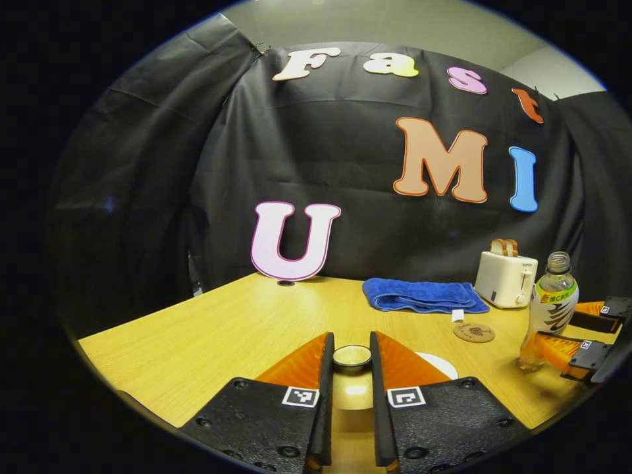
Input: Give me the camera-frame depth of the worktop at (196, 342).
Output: 9.9 inches
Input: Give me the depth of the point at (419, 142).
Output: 22.8 inches
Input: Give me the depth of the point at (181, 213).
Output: 25.7 inches
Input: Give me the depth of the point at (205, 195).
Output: 26.8 inches
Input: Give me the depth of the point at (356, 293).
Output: 22.5 inches
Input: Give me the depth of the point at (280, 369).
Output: 3.5 inches
